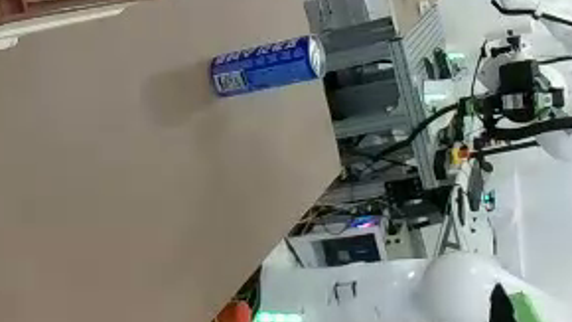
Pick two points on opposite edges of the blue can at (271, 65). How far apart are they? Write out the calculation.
Actual size ≈ 13.6 cm
Edge pixels: (211, 78), (323, 55)
Size in the image = √((323 − 211)² + (78 − 55)²) = 114 px
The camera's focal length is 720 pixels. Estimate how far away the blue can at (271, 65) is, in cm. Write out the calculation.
Depth = focal length × actual size / size in the image = 720 × 13.6 / 114 = 85.9 cm
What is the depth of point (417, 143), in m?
2.63
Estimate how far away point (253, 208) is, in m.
0.91
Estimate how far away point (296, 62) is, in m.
0.82
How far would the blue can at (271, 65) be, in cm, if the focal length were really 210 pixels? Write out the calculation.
Depth = focal length × actual size / size in the image = 210 × 13.6 / 114 = 25.1 cm
